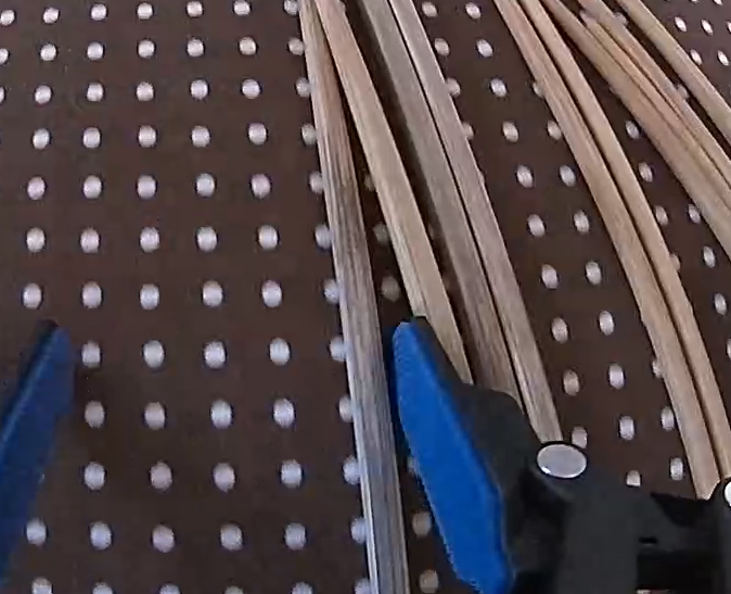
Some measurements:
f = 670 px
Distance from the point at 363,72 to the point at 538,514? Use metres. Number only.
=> 0.102
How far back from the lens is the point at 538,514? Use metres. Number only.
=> 0.081
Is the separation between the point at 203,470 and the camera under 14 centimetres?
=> Yep.
